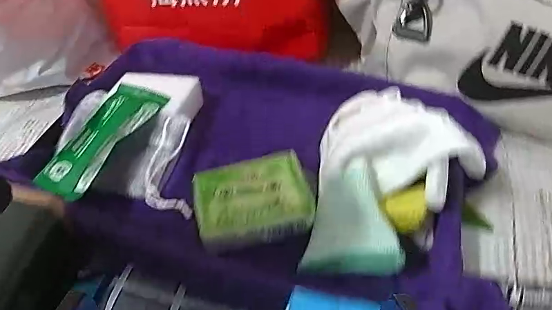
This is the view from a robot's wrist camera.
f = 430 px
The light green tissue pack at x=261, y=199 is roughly 0.077 m across.
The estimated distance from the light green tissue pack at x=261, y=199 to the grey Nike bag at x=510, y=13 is 0.246 m.
